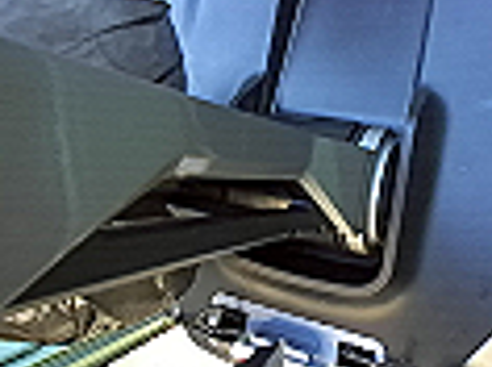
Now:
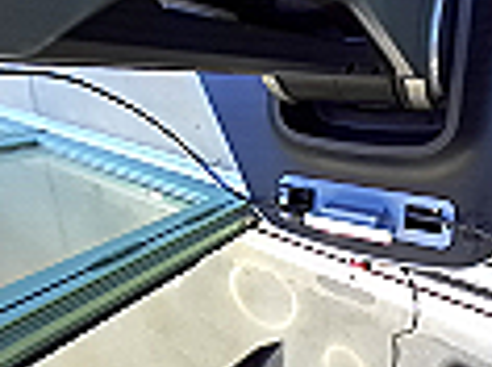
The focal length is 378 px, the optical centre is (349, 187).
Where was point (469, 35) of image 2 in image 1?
[406, 195]
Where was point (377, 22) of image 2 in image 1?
[323, 194]
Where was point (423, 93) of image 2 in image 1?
[361, 245]
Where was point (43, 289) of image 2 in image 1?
out of view
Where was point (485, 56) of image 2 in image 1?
[419, 214]
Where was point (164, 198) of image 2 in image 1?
hidden
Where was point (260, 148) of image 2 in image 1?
hidden
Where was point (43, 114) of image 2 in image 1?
out of view
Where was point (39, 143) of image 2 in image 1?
out of view
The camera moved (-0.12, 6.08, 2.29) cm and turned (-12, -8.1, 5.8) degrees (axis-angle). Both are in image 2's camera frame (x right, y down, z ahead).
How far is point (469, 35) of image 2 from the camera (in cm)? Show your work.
Match in image 1: (406, 195)
Lens distortion: small
Corrected for the turn = (406, 195) rotated by (12, 8.1, -5.8) degrees = (460, 105)
Parallax in y = 105 − 35 = 70 px
Pixels from centre = 105 − 187 = -82 px
Depth = (focal length × move down − pixels from centre × move ahead) / parallax = (378 × 6.08 − (-82) × 2.29) / 70 = (2298.24 − (-187.78)) / 70 = 2486.02 / 70 = 35.5 cm
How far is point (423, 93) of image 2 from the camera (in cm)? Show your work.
Match in image 1: (361, 245)
Lens distortion: small
Corrected for the turn = (361, 245) rotated by (12, 8.1, -5.8) degrees = (417, 161)
Parallax in y = 161 − 93 = 68 px
Pixels from centre = 161 − 187 = -26 px
Depth = (focal length × move down − pixels from centre × move ahead) / parallax = (378 × 6.08 − (-26) × 2.29) / 68 = (2298.24 − (-59.54)) / 68 = 2357.78 / 68 = 34.7 cm
